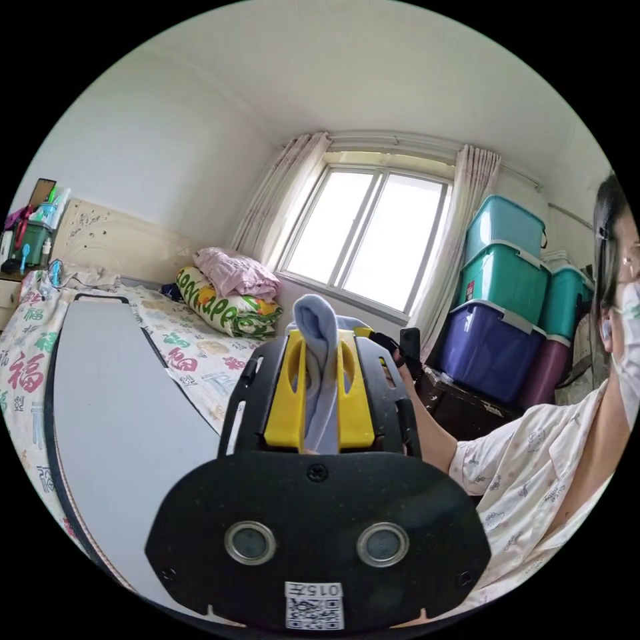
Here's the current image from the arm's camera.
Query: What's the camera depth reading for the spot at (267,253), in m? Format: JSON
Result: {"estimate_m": 2.72}
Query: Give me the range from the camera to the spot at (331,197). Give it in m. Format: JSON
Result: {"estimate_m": 2.85}
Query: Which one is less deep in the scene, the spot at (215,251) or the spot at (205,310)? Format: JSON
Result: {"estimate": "spot at (205,310)"}
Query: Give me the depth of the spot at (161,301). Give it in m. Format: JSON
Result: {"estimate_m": 1.90}
